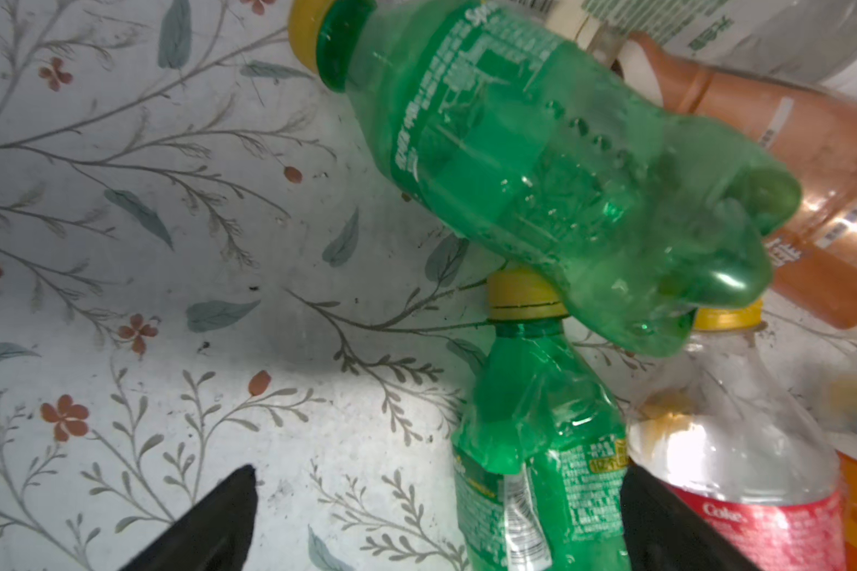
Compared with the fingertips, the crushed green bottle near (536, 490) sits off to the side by 33 millimetres right.
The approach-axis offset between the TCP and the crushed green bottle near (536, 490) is 16 millimetres.
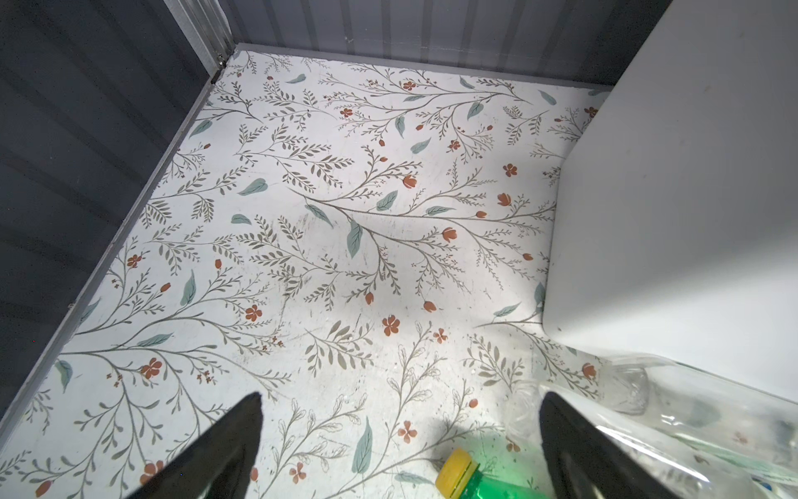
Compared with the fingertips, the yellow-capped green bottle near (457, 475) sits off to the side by 41 millimetres right.
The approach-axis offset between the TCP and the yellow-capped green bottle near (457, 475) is 43 millimetres.
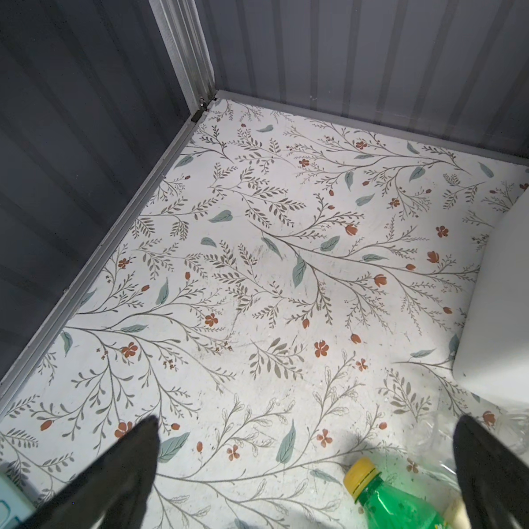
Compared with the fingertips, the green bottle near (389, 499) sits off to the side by 69 millimetres right.
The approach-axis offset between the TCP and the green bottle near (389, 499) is 71 millimetres.
